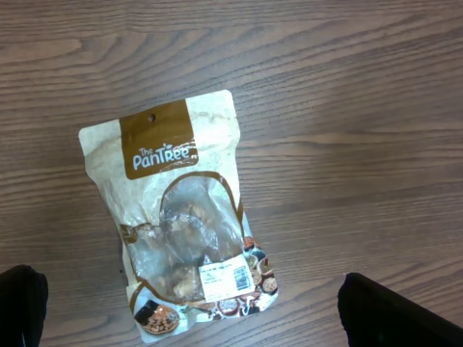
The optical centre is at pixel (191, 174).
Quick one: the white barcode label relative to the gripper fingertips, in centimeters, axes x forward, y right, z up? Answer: (20.7, 3.6, -6.9)
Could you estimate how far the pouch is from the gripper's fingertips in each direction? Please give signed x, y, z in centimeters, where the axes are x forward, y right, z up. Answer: (20.6, -0.9, -1.2)
